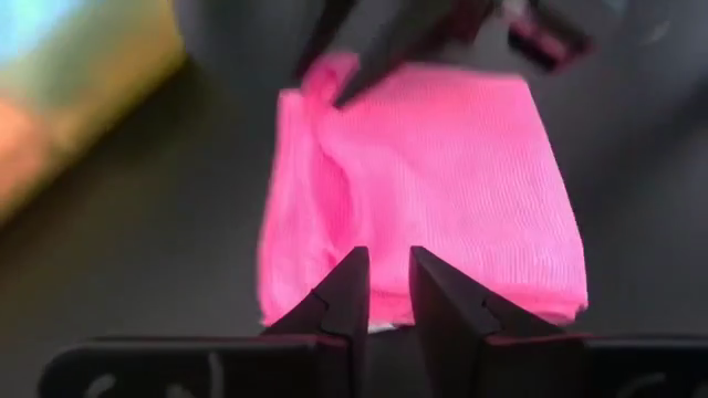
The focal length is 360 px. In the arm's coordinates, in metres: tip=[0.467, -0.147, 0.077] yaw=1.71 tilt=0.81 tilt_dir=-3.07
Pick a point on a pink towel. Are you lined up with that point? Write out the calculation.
Pink towel: at (422, 167)
Going straight down, the gripper lands at: (372, 299)
Gap right in the picture ≈ 0.027 m
Gap up in the picture ≈ 0.068 m
Picture right, in the arm's axes = (cos(yaw), sin(yaw)) = (cos(1.71), sin(1.71)) = (-0.139, 0.990)
Picture up, in the arm's axes = (-sin(yaw), cos(yaw)) = (-0.990, -0.139)
Move = gap right × picture right + gap up × picture up = 0.027 × (-0.139, 0.990) + 0.068 × (-0.990, -0.139) = (-0.071, 0.017) m
Target = tip + move = (0.467, -0.147) + (-0.071, 0.017) = (0.396, -0.130) m
Length of the move = √((-0.071)² + 0.017²) = 0.073 m
Lined up (within 0.02 m)? 0.073 ≥ 0.02, so no
